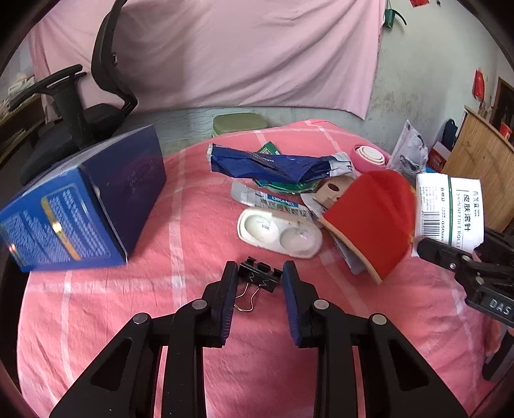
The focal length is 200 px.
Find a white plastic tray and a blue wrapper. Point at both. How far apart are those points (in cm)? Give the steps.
White plastic tray: pixel (279, 233), depth: about 12.7 cm
Blue wrapper: pixel (273, 164), depth: about 16.9 cm
Offset in the image plane: about 5.7 cm
Depth offset = 16.9 - 12.7 = 4.2 cm
Total distance = sqrt(offset in the image plane^2 + depth offset^2) = sqrt(5.7^2 + 4.2^2) = 7.1 cm
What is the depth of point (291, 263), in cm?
11.3
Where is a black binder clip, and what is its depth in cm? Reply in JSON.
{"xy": [259, 279], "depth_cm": 11.0}
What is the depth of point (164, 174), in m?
0.206
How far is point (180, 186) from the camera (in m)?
0.180
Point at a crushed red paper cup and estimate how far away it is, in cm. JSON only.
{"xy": [373, 219], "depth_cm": 11.4}
